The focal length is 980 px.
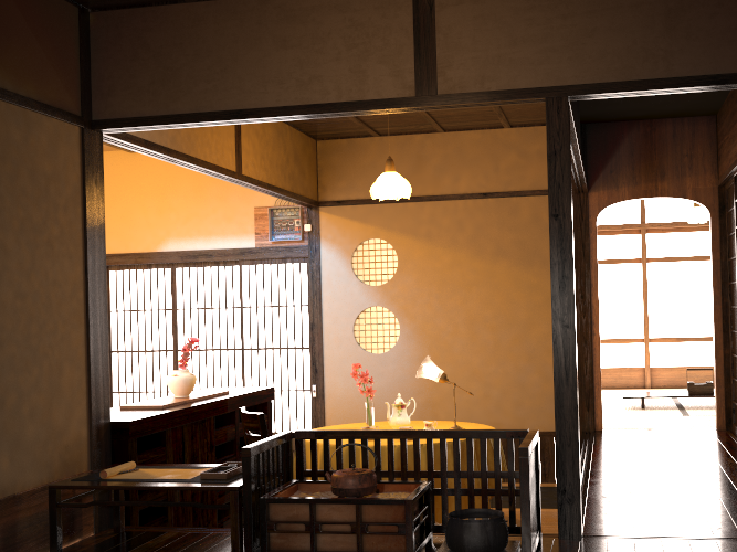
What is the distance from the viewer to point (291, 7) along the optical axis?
4753 millimetres

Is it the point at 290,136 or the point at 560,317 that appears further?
the point at 290,136

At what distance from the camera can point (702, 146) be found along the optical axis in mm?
7975

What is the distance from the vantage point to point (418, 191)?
8.54 m

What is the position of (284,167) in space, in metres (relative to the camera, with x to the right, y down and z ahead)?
(-0.67, -0.87, 7.89)

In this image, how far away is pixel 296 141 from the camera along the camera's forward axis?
8231 mm

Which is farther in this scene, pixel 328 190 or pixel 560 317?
pixel 328 190

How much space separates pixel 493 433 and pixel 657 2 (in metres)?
2.06

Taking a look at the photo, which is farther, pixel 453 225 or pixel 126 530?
pixel 453 225

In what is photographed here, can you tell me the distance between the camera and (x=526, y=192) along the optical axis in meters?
8.31

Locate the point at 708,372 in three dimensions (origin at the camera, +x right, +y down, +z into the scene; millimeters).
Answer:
(4200, 1192, 11896)

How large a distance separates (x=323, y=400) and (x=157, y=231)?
2.20m

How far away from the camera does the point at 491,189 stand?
8.39 metres

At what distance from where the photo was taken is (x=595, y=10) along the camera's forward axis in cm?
440

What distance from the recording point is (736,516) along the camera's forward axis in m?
4.69

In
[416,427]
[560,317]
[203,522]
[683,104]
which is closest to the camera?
[560,317]

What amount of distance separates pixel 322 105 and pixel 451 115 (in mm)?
3301

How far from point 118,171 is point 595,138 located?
14.3ft

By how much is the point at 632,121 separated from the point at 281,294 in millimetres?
4374

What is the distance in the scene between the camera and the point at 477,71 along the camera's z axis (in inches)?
178

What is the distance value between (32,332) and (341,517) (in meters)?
1.63

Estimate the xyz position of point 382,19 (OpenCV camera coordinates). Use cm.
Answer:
(7, -121, 464)

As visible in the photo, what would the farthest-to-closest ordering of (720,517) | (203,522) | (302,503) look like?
(203,522) → (720,517) → (302,503)
